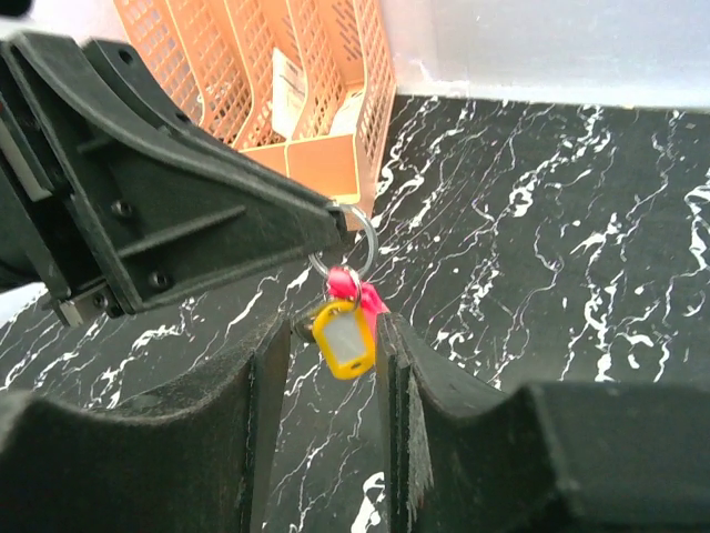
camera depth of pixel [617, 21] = 47.7cm.
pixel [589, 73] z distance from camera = 52.6cm.
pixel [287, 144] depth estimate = 49.1cm.
